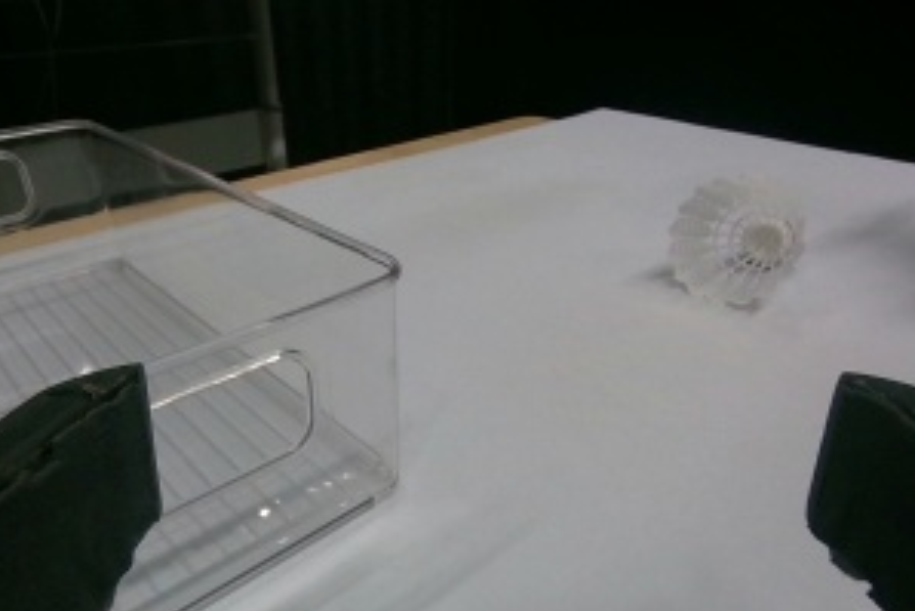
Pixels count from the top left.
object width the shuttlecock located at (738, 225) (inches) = 2.3
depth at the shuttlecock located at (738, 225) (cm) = 33.1
